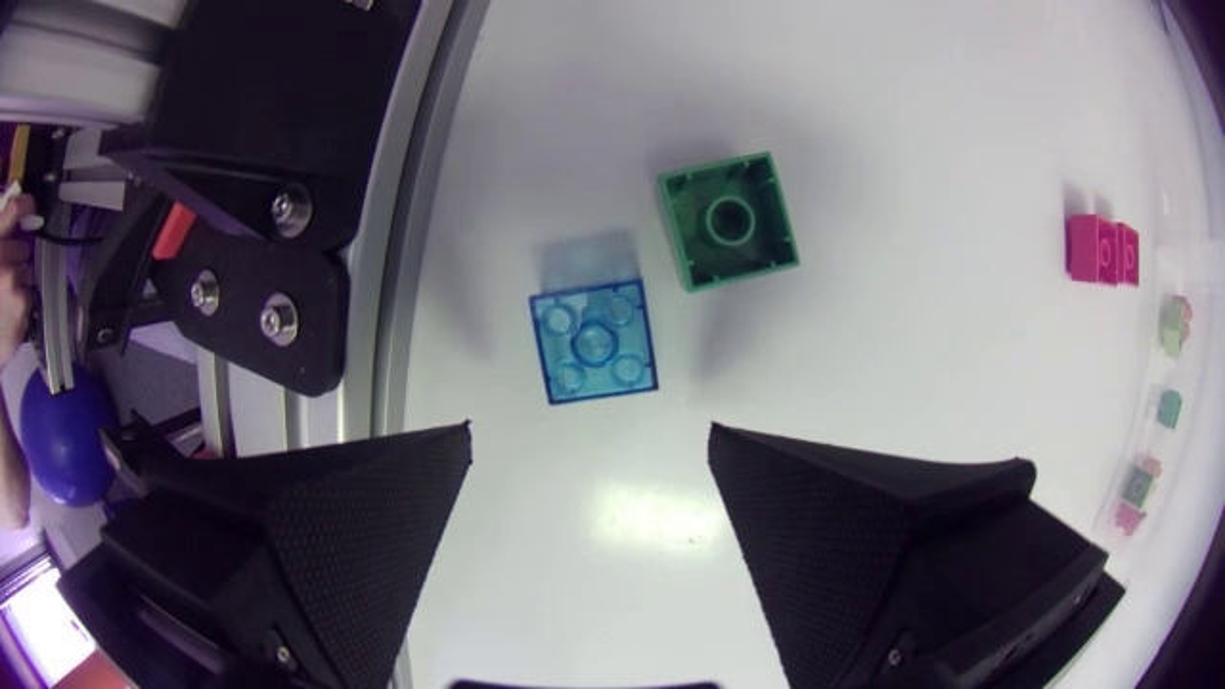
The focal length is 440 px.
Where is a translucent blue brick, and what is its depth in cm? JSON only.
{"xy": [594, 324], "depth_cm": 11.8}
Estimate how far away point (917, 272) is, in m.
0.124
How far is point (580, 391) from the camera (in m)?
0.120
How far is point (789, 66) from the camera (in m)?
0.118
